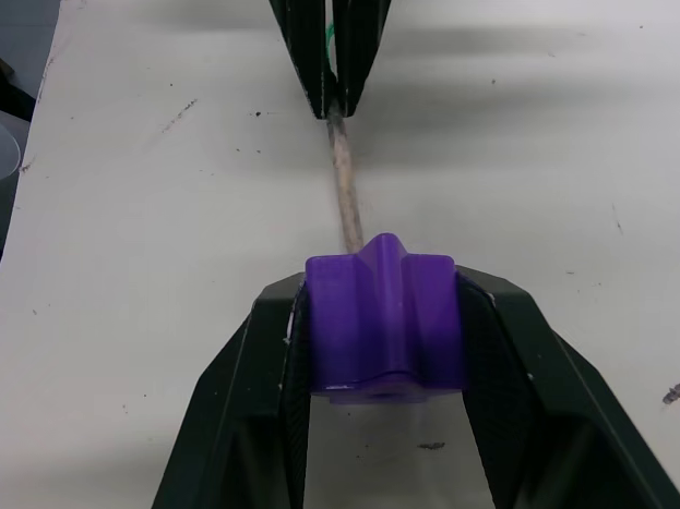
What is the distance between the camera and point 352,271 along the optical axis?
0.286 ft

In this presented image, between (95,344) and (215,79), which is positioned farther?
(215,79)

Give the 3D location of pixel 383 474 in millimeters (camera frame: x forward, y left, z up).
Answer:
(91, -9, -47)

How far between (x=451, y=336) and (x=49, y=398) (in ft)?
0.292

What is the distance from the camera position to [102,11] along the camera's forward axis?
0.146 meters

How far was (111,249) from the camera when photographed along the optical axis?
0.110 meters

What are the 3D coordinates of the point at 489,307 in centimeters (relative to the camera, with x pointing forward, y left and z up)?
(7.3, -2.5, -0.9)

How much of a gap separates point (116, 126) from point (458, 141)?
0.103m

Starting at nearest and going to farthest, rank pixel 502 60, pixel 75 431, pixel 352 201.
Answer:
pixel 75 431 → pixel 352 201 → pixel 502 60

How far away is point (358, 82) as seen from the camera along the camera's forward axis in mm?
105

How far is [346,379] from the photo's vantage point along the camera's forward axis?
0.078 metres

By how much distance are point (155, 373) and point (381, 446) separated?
0.177ft

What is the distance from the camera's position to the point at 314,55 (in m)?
0.101

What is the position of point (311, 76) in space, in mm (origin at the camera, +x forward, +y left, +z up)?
(103, 7, 43)

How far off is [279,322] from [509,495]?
0.151 feet

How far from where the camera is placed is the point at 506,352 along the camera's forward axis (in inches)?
2.61

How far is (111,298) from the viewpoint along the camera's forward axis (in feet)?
0.345

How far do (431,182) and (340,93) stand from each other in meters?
0.036

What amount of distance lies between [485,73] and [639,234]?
2.72 inches

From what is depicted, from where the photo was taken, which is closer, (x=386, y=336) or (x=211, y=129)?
(x=386, y=336)

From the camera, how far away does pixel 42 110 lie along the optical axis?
5.02 inches

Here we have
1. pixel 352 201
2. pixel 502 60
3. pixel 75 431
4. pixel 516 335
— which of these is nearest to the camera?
pixel 516 335
